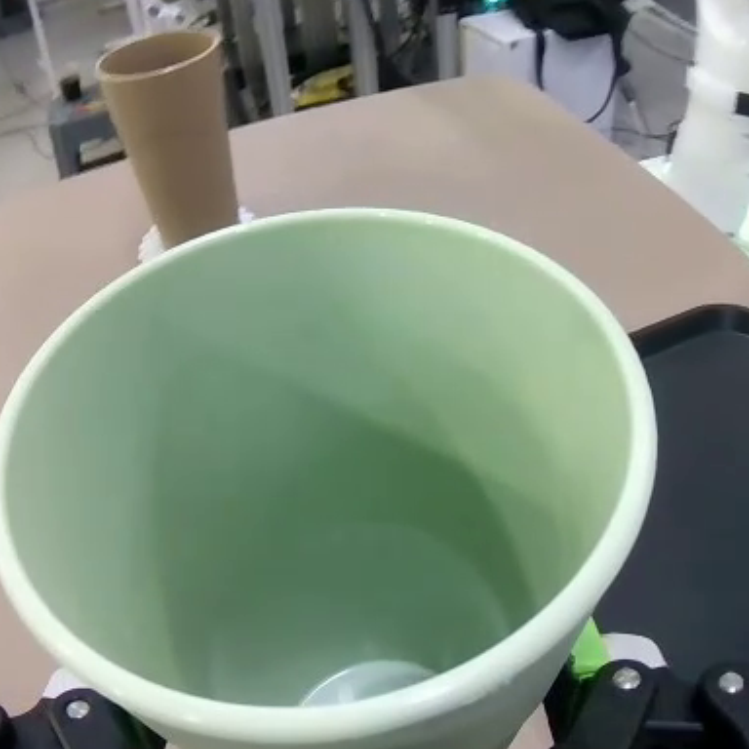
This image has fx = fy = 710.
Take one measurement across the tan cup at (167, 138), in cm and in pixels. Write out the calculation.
True size ~ 7.5 cm
Edge pixels: (121, 144), (228, 132)
Size in the image = sqrt((228 - 121)**2 + (144 - 132)**2) = 108 px
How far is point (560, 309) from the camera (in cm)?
9.9
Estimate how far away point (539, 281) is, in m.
0.102
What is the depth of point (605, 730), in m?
0.079
